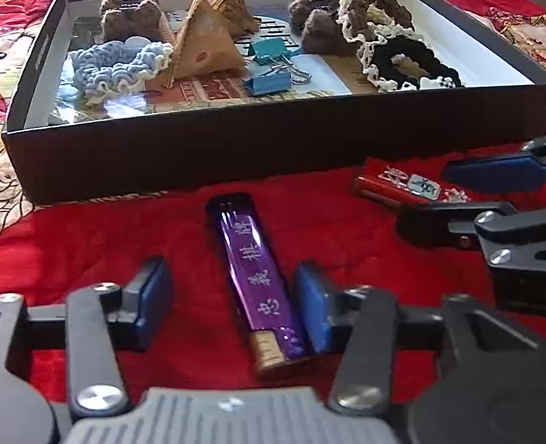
1. how far the red lighter seen at [393, 187] from the shallow black box seen at [279, 153]
I need it in millimeters.
55 mm
2. Looking at this photo, is the shallow black box seen at [279, 153] farther from the camera than the purple lighter seen at [261, 279]?
yes
3. point [514, 140] or point [363, 209] nearer to camera
point [363, 209]
4. i need the depth for the red lighter seen at [393, 187]
I need it in millimeters.
200 mm
